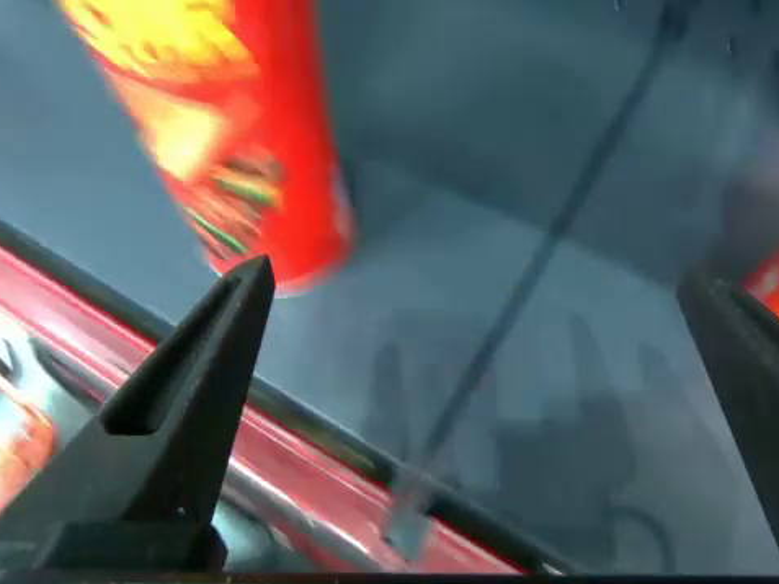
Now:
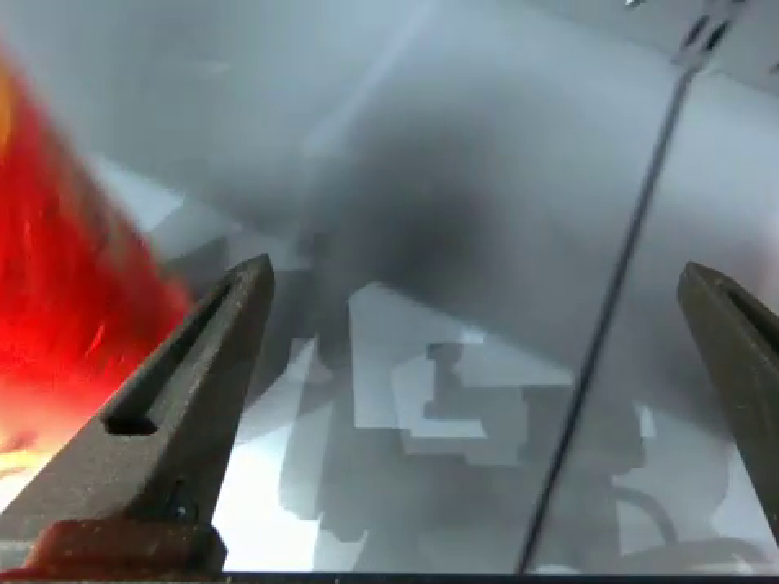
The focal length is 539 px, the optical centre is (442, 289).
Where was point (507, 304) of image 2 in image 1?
[503, 201]
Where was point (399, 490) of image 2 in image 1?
[414, 303]
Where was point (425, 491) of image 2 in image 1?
[432, 306]
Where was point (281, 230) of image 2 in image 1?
[347, 146]
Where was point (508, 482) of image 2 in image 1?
[491, 306]
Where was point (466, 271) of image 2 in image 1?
[475, 178]
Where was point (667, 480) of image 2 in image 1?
[608, 317]
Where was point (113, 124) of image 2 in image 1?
hidden
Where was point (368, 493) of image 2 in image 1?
[393, 303]
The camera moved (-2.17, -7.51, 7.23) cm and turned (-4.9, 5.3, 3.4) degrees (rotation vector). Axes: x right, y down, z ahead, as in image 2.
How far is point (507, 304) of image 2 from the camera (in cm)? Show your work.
Match in image 1: (503, 201)
Lens distortion: small
With the camera's turn undone = (503, 201) rotated by (4.9, -5.3, -3.4) degrees = (447, 151)
Disparity in y = 151 - 304 = -153 px
Pixels from centre = 151 - 289 = -138 px
Depth = (focal length * move down - pixels from centre * move ahead) / disparity = (539 * (-7.51) - (-138) * 7.23) / (-153) = (-4047.89 - (-997.74)) / (-153) = -3050.15 / (-153) = 19.9 cm
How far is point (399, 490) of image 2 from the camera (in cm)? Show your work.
Match in image 1: (414, 303)
Lens distortion: small
With the camera's turn undone = (414, 303) rotated by (4.9, -5.3, -3.4) degrees = (363, 260)
Disparity in y = 260 - 490 = -230 px
Pixels from centre = 260 - 289 = -29 px
Depth = (focal length * move down - pixels from centre * move ahead) / disparity = (539 * (-7.51) - (-29) * 7.23) / (-230) = (-4047.89 - (-209.67)) / (-230) = -3838.22 / (-230) = 16.7 cm
